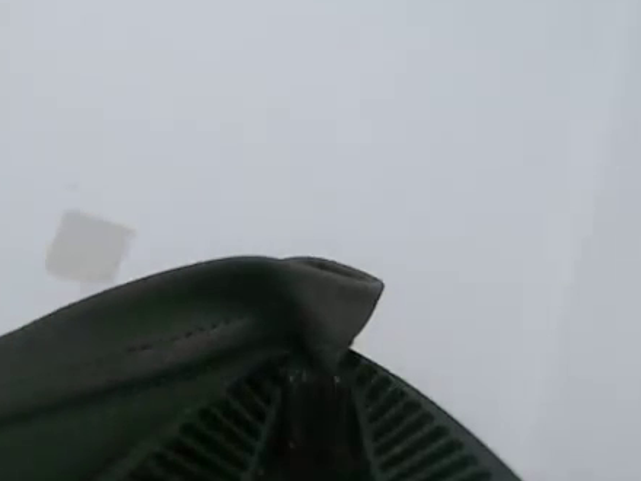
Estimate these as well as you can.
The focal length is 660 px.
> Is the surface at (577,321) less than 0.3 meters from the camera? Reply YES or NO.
NO
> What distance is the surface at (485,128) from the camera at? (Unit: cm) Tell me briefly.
Along the camera's viewing axis, the surface at (485,128) is 61.0 centimeters out.
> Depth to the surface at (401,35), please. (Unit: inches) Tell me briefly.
Looking through the camera, the surface at (401,35) is about 23.2 inches away.
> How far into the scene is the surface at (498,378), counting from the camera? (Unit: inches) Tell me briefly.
Looking through the camera, the surface at (498,378) is about 24.5 inches away.
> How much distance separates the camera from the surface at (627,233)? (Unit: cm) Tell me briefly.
The camera sees the surface at (627,233) at a depth of 61.0 centimeters.
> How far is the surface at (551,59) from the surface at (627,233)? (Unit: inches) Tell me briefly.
The distance of the surface at (551,59) from the surface at (627,233) is about 7.1 inches.
